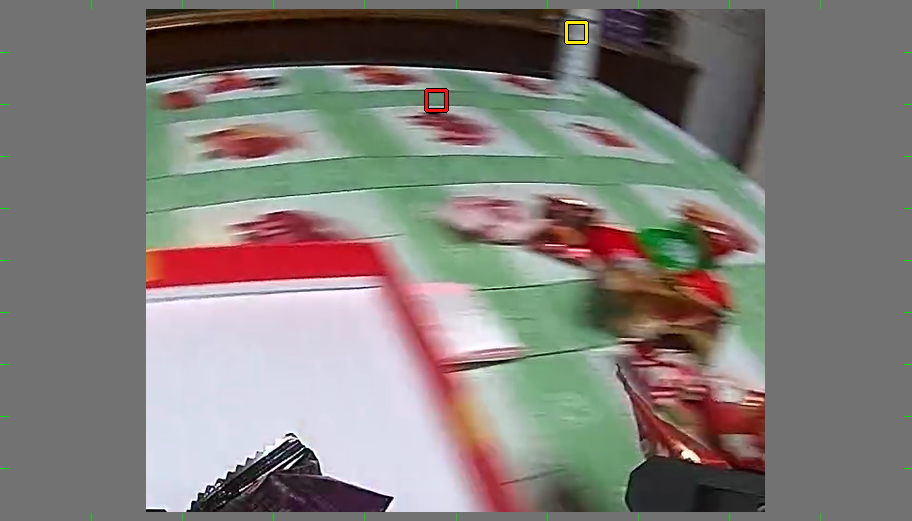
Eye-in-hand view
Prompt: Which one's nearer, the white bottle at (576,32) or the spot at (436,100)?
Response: spot at (436,100)

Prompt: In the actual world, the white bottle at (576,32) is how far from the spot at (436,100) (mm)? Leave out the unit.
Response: 280

